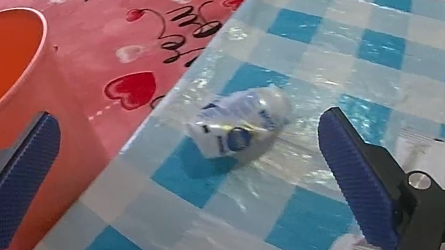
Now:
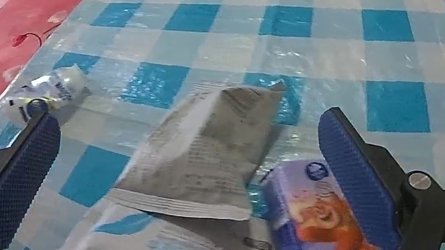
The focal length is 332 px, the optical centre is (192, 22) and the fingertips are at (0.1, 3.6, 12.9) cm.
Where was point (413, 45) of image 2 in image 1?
out of view
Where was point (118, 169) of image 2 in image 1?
[341, 219]
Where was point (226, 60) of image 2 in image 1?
[422, 106]
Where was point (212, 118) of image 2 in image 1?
out of view
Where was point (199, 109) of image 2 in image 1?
[429, 165]
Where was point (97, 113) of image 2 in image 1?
[299, 148]
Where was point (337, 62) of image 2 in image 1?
out of view
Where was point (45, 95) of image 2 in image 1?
[244, 121]
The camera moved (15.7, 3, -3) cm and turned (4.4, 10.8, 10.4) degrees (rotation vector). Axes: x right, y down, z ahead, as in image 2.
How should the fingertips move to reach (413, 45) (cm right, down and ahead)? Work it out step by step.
In image 1: out of view, so can't triangulate
Estimated depth: about 27.9 cm
Right of the camera: about 22.1 cm
Down from the camera: about 2.3 cm
From the fingertips = (right, down, depth) - fingertips = (22.1, 2.3, 27.9) - (0.1, 3.6, 12.9) = (22.0, -1.3, 15.0) cm
Is that point where the fingertips would close? no
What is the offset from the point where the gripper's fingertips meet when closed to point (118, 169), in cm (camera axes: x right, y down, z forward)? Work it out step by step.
In image 1: (341, 219)
Lens distortion: too large to triangulate
Estimated depth: about 24.5 cm
Right of the camera: about -6.0 cm
Down from the camera: about 11.9 cm
From the fingertips = (right, down, depth) - fingertips = (-6.0, 11.9, 24.5) - (0.1, 3.6, 12.9) = (-6.1, 8.3, 11.6) cm
Is that point where the fingertips would close? no
